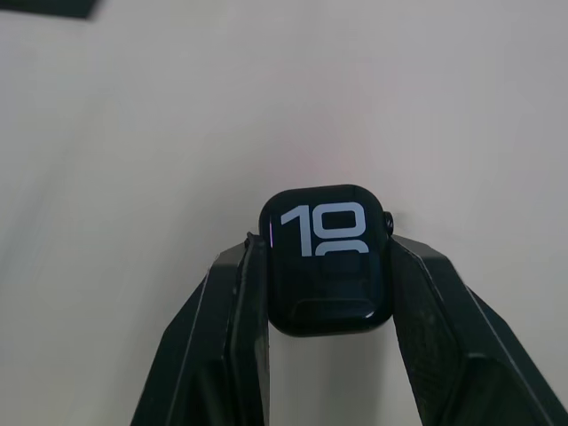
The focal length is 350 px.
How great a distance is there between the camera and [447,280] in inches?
2.68

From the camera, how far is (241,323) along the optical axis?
6.3cm

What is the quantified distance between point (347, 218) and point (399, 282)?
0.022 m

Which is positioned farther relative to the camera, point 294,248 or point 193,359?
point 294,248

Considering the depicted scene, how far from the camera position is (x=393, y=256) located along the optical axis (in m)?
0.091

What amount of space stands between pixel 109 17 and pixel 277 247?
0.179 m

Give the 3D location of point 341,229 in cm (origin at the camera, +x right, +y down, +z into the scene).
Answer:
(1.5, 0.6, 9.6)

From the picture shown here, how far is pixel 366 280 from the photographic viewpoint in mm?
90

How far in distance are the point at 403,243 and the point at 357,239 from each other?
12 millimetres

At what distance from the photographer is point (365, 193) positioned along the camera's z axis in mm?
99

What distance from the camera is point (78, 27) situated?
0.618 feet

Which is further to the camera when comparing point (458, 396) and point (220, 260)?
point (220, 260)

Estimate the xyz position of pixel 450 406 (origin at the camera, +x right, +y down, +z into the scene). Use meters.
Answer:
(0.030, 0.035, 0.061)

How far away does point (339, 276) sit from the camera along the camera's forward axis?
0.298 feet

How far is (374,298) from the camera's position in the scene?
0.088m

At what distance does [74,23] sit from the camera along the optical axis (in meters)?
0.190

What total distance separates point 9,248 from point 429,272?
155 mm

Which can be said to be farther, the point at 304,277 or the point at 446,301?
the point at 304,277

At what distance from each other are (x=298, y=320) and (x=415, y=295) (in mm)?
30

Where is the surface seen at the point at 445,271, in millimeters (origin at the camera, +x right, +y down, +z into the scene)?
(33, 13, 71)

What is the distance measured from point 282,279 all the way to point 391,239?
0.032 m
